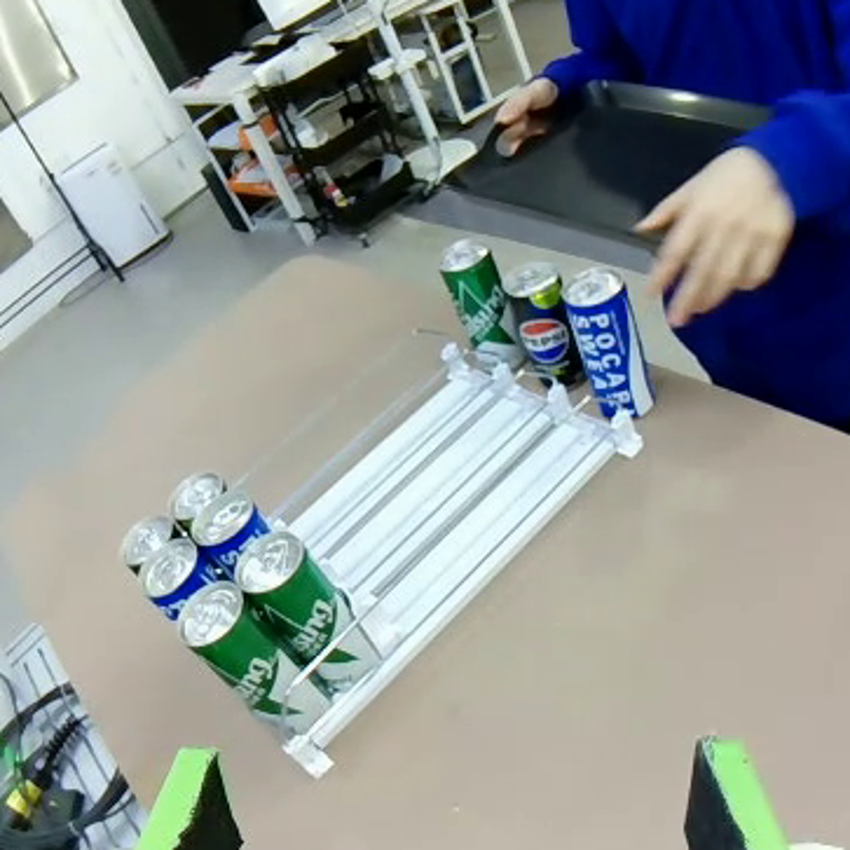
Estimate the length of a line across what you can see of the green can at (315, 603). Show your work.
Physical size ≈ 5.0 cm
Edge pixels: (278, 633), (335, 588)
Size in pixels = √((335 − 278)² + (633 − 588)²) = 73 px
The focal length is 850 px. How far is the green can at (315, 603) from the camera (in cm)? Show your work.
Depth = focal length × physical size / size in pixels = 850 × 5.0 / 73 = 58.2 cm
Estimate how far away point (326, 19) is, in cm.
305.8
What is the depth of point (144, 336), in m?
3.306
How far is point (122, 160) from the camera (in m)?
3.614
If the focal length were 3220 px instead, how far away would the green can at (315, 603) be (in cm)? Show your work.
Depth = focal length × physical size / size in pixels = 3220 × 5.0 / 73 = 220.5 cm
